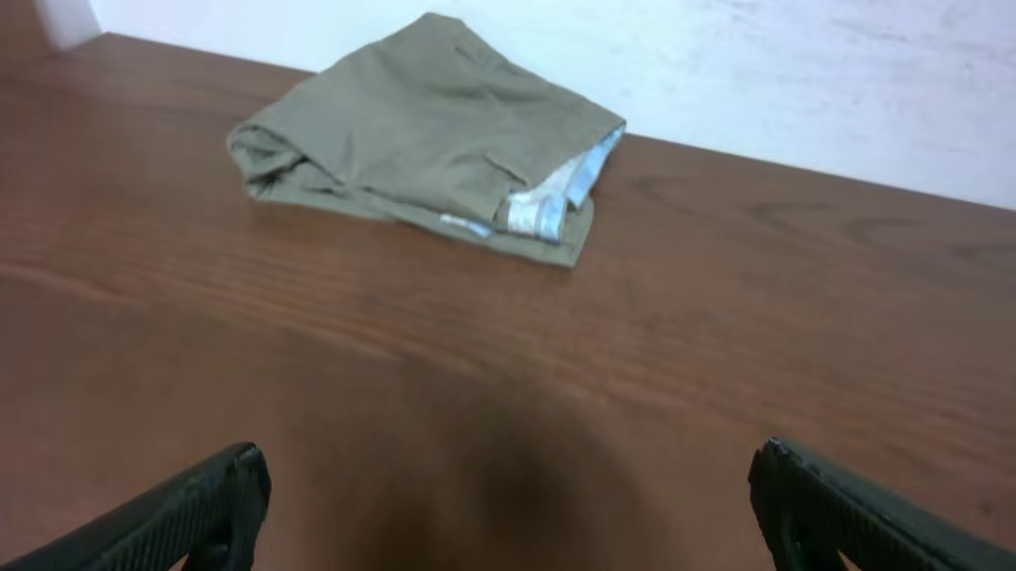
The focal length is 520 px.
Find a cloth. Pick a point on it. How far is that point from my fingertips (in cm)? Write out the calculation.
Where the fingertips would meet: at (506, 468), depth ≈ 9.5 cm
Cloth: at (424, 137), depth ≈ 43.5 cm
Forward = object depth − fingertip depth = 43.5 − 9.5 = 34.0 cm
Right of the fingertips ≈ -7.2 cm
Down from the fingertips ≈ -16.0 cm
Total distance = √(forward² + right² + down²) = √(34.0² + (-7.2)² + (-16.0)²) = 38.3 cm
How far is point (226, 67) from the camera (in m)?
0.56
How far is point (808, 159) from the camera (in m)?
0.56
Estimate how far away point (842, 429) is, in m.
0.32
